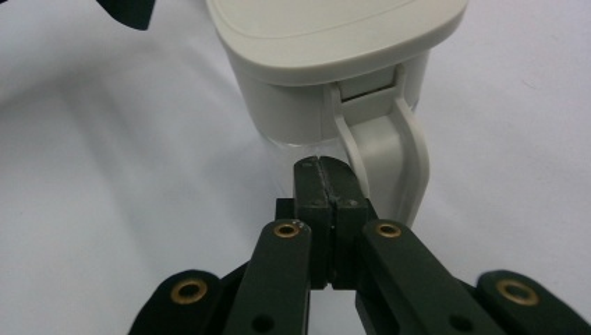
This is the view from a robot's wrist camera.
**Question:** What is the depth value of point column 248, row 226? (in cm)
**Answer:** 17.7 cm

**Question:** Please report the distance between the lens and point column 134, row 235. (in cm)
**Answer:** 18.6 cm

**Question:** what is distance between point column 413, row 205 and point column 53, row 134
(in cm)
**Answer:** 27.7 cm

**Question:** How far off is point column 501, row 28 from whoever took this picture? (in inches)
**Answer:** 9.0 in

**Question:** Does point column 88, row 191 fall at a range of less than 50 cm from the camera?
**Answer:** yes

